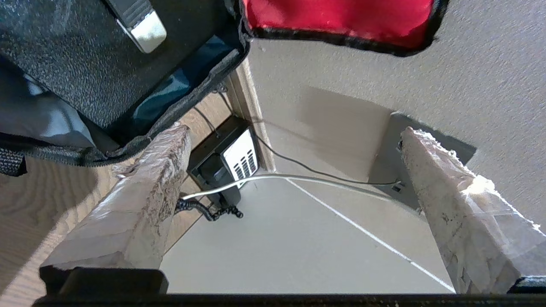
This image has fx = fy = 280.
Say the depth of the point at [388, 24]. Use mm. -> About 240 millimeters.
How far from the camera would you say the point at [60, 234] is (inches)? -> About 16.8 inches.
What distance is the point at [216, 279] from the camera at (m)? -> About 0.638 meters.
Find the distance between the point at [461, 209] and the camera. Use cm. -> About 8.5 centimeters.
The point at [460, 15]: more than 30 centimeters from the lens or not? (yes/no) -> No.
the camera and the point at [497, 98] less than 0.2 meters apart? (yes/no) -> No.
